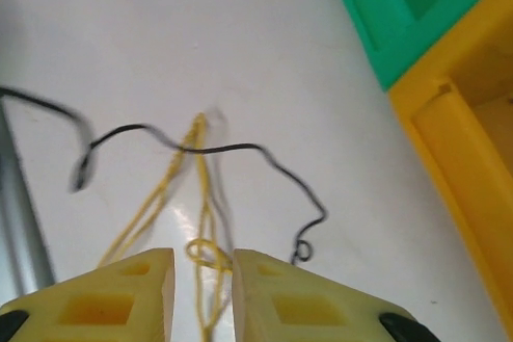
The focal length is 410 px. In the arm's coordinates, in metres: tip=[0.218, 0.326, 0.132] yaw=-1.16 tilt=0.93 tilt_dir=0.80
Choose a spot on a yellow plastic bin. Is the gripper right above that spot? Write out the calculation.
Yellow plastic bin: pixel (459, 135)
Where the gripper would land: (315, 275)
Gap right in the picture ~ 0.064 m
Gap up in the picture ~ 0.045 m
Picture right, in the arm's axes = (cos(yaw), sin(yaw)) = (cos(-1.16), sin(-1.16)) = (0.399, -0.917)
Picture up, in the arm's axes = (-sin(yaw), cos(yaw)) = (0.917, 0.399)
Move = gap right * picture right + gap up * picture up = 0.064 * (0.399, -0.917) + 0.045 * (0.917, 0.399) = (0.067, -0.041) m
Target = tip + move = (0.218, 0.326) + (0.067, -0.041) = (0.285, 0.285) m
Distance to move = sqrt(0.067**2 + (-0.041)**2) = 0.079 m
Lined up (within 0.02 m)? 0.079 >= 0.02, so no
